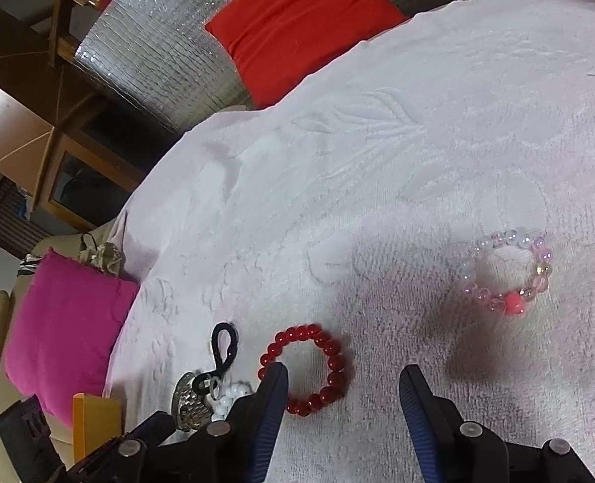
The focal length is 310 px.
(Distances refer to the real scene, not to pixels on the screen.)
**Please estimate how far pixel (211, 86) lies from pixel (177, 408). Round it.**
95 cm.

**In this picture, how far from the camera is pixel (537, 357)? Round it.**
9 cm.

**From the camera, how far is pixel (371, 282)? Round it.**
17 cm.

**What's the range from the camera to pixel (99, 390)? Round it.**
51 cm.

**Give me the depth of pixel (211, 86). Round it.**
91 cm.

